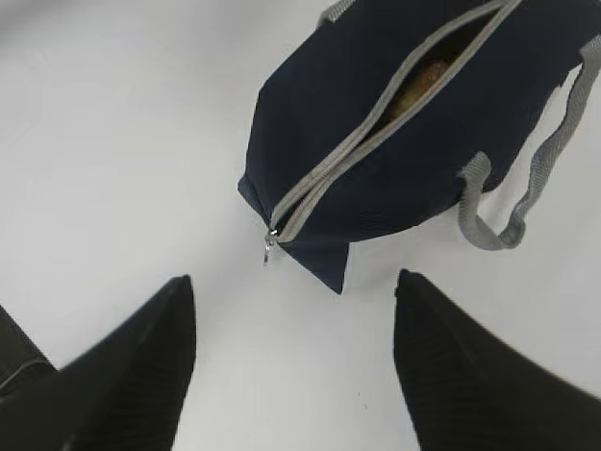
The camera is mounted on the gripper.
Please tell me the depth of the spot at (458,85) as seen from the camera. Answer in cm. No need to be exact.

about 26 centimetres

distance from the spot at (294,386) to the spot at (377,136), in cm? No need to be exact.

about 25 centimetres

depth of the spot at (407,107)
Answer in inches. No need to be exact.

about 10 inches

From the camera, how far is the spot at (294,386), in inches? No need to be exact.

about 16 inches

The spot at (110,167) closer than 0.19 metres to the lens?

nope

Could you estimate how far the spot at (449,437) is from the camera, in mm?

about 87 millimetres

